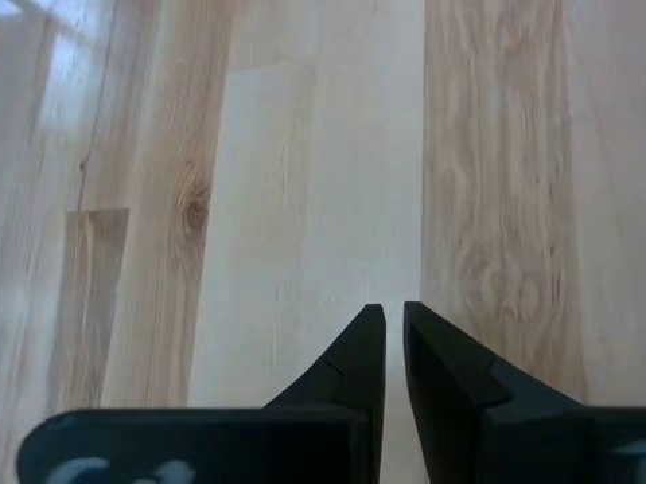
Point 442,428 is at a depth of 7.3 centimetres.
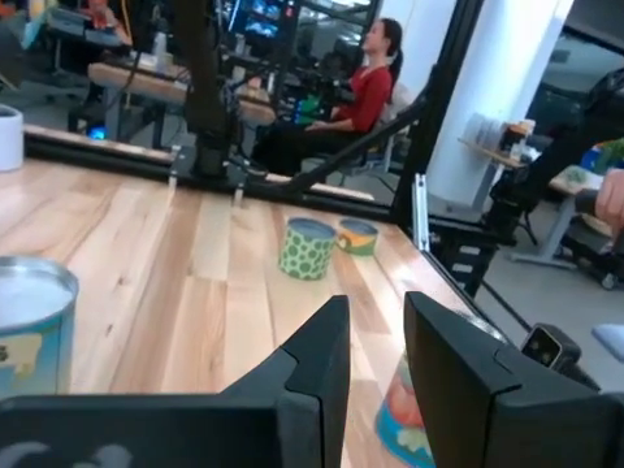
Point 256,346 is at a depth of 38.4 centimetres.
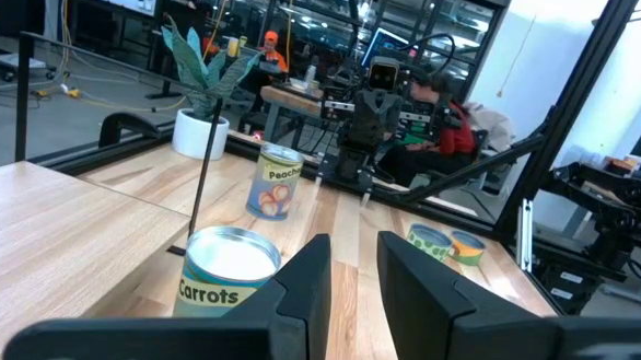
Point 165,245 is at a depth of 33.4 centimetres.
